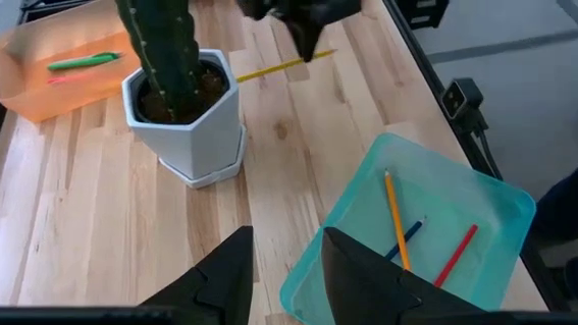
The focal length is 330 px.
1. If each object's y is its pixel distance from the top edge of the image, which is farther from zero, the yellow-orange pencil at 388,177 or the red pencil at 450,265?
The red pencil
2. Which way, right or left, should you tell someone standing in front of the camera and facing it to turn so the yellow-orange pencil at 388,177 is straight ahead?
Left
3. If you covered the right half of this photo with your hand, would most of the teal tray at 448,193 still be visible?
No
4. Which side edge of the image is the red pencil at 450,265 not close to, right or left?
Left
